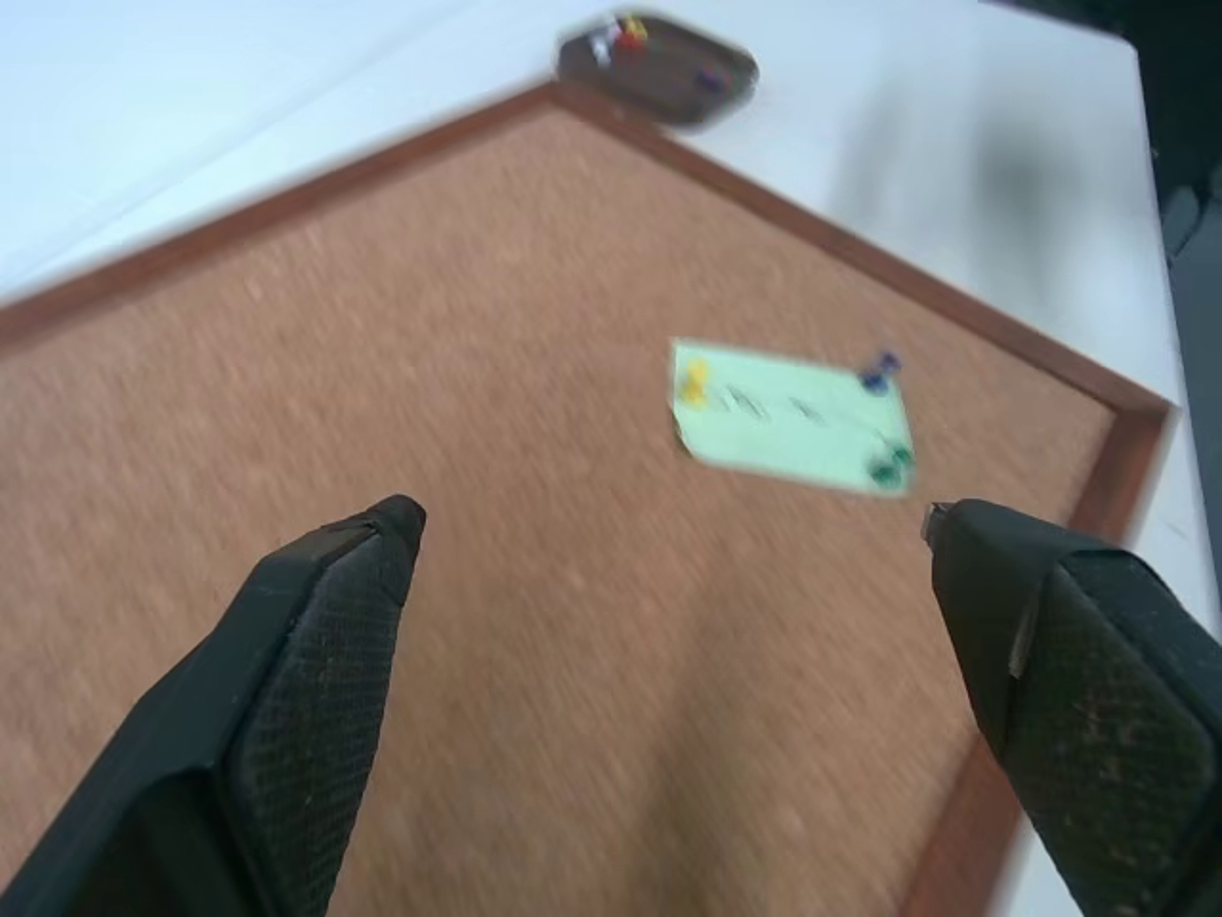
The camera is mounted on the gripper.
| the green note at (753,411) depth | 23.4 cm |
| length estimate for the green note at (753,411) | 7.6 cm |
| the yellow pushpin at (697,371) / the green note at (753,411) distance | 2.2 cm |
